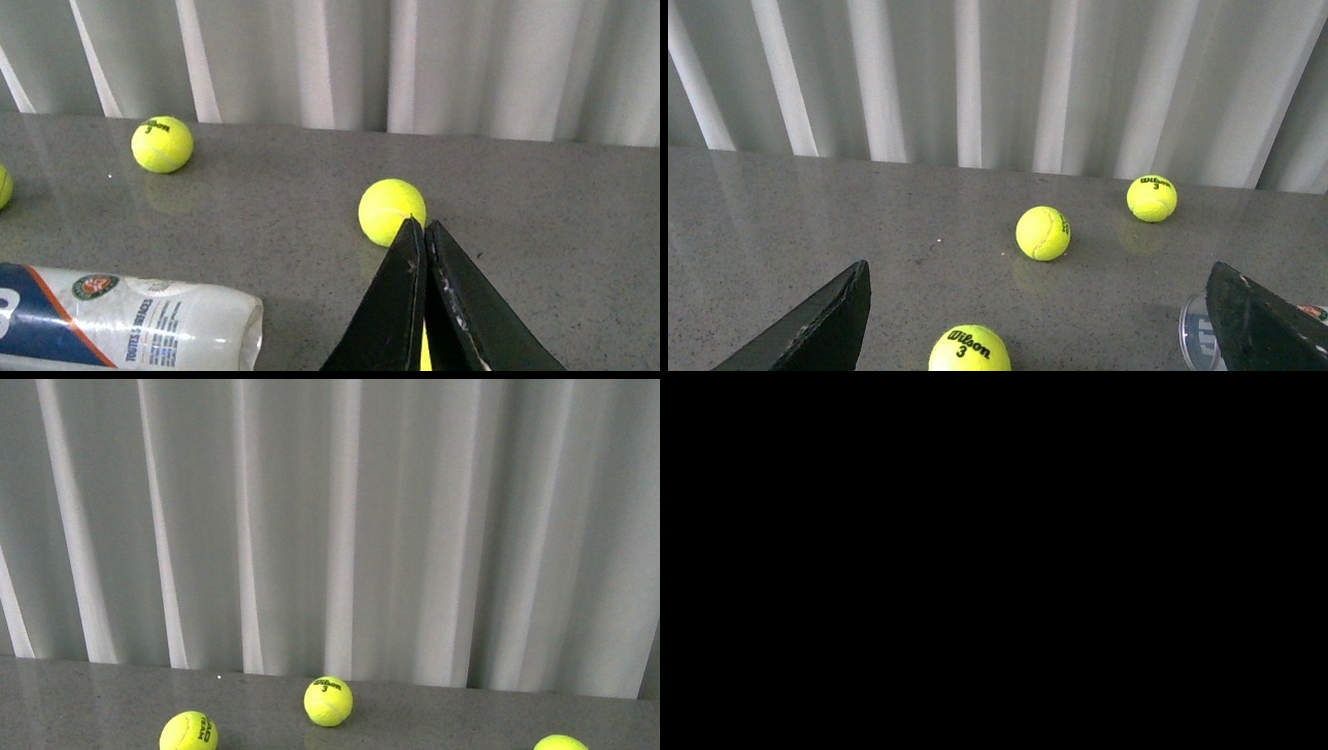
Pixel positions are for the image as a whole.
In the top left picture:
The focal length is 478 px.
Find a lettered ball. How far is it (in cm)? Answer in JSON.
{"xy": [161, 143], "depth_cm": 55.8}
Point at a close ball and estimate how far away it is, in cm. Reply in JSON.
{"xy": [392, 211], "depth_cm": 45.4}
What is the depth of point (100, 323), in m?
0.324
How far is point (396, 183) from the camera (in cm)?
47.4
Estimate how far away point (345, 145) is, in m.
0.660
